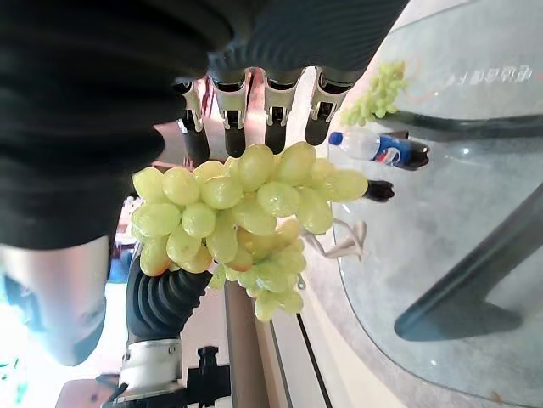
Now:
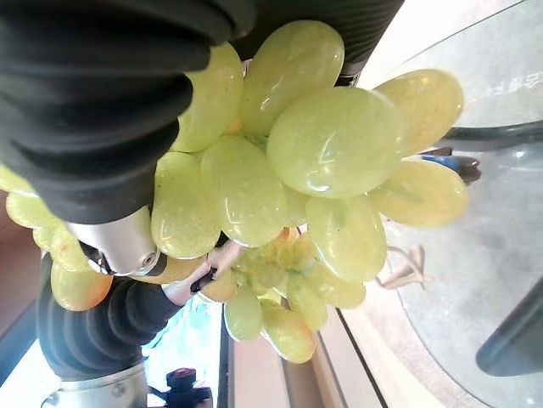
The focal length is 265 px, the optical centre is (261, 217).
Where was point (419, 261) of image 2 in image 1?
[361, 236]
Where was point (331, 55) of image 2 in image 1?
moved
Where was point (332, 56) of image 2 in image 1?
moved
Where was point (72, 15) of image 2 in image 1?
on the gripper
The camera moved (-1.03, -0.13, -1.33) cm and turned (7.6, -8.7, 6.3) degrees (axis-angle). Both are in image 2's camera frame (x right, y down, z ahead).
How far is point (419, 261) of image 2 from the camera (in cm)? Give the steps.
In image 1: (361, 236)
Lens distortion: small
With the camera's turn undone = (361, 236) rotated by (-7.6, 8.7, -6.3) degrees = (416, 260)
Parallax in x = 416 - 419 = -3 px, too small to triangulate
Depth: about 73.5 cm
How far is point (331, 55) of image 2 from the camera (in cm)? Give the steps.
In image 1: it moved, so can't triangulate
Depth: about 7.5 cm
